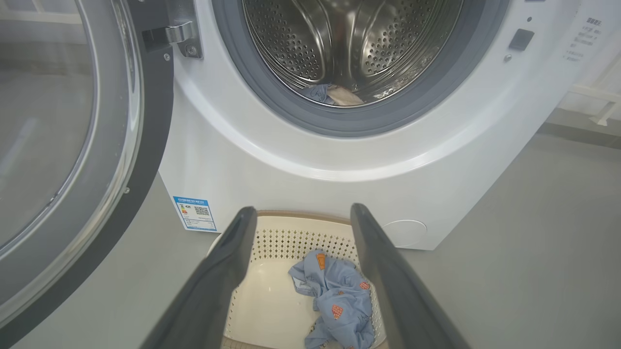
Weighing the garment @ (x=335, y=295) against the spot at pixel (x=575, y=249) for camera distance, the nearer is the garment @ (x=335, y=295).
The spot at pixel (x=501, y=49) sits 27.1 cm from the camera.
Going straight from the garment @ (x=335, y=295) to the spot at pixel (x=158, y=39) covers 42.0 cm.
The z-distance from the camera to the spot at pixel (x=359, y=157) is 38.8 cm.
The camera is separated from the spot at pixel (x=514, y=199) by 73.5 cm.
